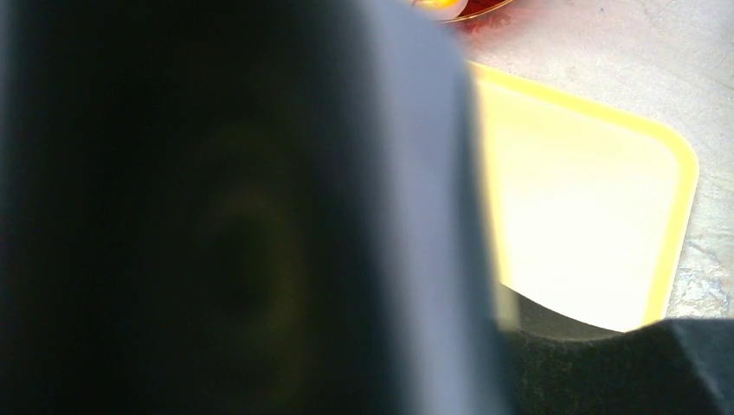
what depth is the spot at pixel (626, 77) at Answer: 29.6 cm
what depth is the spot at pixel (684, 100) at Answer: 28.4 cm
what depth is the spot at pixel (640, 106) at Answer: 28.6 cm
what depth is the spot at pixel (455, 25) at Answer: 33.1 cm
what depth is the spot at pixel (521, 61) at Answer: 31.0 cm
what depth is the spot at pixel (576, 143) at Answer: 27.5 cm
